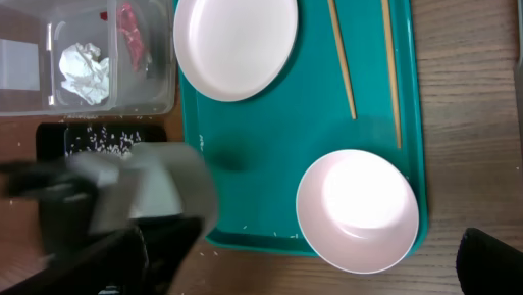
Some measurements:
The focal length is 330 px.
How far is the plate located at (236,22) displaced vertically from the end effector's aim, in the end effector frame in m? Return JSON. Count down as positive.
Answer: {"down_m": -0.014}
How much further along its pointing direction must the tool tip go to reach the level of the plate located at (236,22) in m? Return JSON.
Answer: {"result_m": 0.361}
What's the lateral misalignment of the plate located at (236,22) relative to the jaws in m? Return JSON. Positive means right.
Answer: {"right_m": -0.083}
